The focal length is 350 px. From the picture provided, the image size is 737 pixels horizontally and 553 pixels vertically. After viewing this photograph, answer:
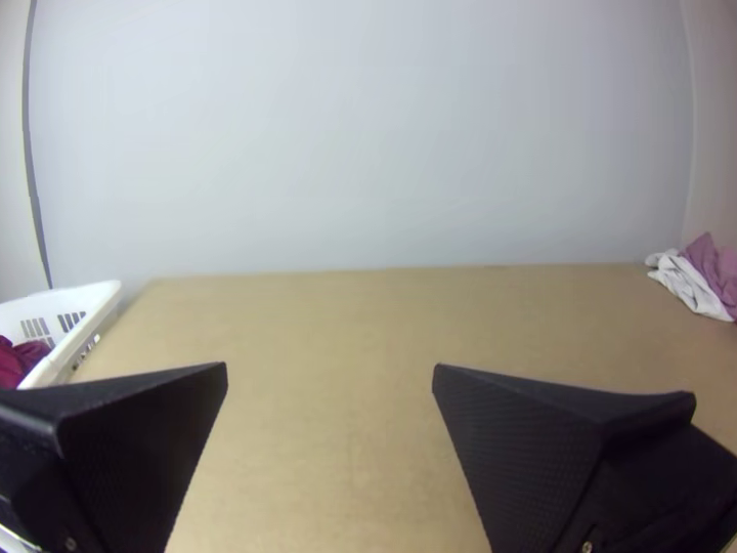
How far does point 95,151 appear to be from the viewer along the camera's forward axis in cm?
52.5

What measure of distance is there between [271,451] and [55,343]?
53.0 centimetres

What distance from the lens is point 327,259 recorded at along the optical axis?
688 millimetres

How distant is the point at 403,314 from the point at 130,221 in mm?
569

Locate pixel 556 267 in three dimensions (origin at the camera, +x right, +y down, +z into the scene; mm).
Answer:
(370, -18, 625)

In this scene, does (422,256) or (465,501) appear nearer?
(465,501)

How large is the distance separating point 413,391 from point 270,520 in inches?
6.70

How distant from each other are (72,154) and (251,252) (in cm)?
46.6

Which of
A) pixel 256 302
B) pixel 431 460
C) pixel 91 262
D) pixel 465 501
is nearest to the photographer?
pixel 465 501

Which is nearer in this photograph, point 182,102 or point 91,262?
point 182,102

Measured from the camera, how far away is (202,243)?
0.634 m

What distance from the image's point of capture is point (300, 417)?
0.269m

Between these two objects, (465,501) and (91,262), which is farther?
(91,262)

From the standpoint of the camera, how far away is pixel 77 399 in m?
0.043

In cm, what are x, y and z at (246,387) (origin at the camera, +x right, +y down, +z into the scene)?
(-11.0, 10.2, 29.8)

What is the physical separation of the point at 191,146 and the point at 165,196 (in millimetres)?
111

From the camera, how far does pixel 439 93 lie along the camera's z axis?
1.975 ft

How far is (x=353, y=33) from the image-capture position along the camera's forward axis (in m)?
0.538

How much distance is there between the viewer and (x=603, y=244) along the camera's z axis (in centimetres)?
78.5

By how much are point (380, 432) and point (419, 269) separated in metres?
0.361

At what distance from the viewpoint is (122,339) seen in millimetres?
347

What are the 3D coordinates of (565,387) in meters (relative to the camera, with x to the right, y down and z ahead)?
(0.044, 0.024, 0.067)

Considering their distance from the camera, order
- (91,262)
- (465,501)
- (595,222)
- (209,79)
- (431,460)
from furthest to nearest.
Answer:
1. (595,222)
2. (91,262)
3. (209,79)
4. (431,460)
5. (465,501)
